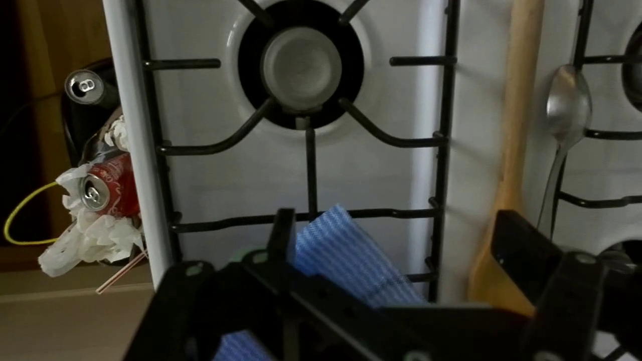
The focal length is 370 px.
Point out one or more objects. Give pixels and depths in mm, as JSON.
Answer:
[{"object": "metal spoon", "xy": [569, 108], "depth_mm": 296}, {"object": "long wooden spoon", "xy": [519, 95], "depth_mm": 289}]

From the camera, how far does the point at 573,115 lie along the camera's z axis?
0.30 meters

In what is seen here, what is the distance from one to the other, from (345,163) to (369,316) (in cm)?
24.8

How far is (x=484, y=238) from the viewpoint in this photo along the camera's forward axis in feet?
1.08

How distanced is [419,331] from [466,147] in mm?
247

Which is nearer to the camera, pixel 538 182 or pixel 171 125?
pixel 171 125

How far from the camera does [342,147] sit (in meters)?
0.32

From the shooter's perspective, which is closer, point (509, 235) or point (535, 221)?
point (509, 235)

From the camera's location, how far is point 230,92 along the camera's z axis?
11.59 inches

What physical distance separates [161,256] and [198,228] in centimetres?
3.7

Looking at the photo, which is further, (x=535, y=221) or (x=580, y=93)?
(x=535, y=221)

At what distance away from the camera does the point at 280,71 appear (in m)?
0.28

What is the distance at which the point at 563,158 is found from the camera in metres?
0.32

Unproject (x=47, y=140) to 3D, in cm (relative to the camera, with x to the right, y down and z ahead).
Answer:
(-82.5, -12.6, 110.1)

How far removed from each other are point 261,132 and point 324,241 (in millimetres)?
107

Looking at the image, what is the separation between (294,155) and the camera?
319mm

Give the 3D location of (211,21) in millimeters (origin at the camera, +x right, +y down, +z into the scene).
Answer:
(-85, -121, 277)

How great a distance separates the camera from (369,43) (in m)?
0.30
